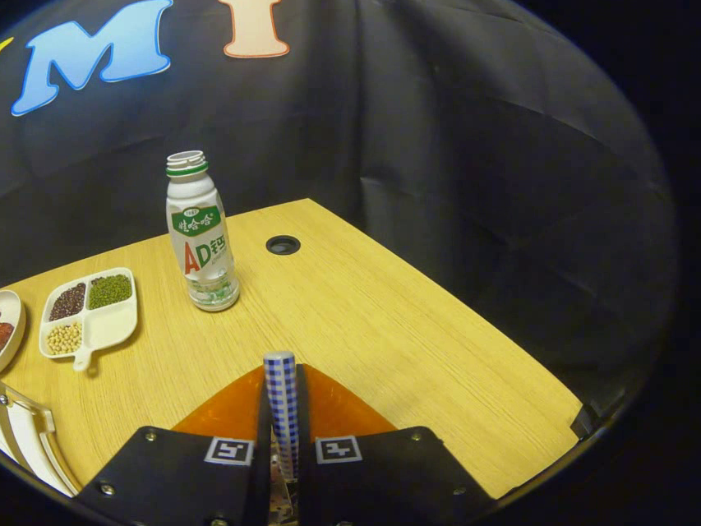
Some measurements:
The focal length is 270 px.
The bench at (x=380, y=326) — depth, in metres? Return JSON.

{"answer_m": 0.283}

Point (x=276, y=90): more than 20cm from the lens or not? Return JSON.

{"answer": true}

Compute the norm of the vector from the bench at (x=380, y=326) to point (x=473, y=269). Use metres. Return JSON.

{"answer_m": 0.489}

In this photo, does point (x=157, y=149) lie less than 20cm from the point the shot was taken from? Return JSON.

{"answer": false}

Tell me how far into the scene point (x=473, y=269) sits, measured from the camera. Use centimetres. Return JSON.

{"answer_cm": 66.6}

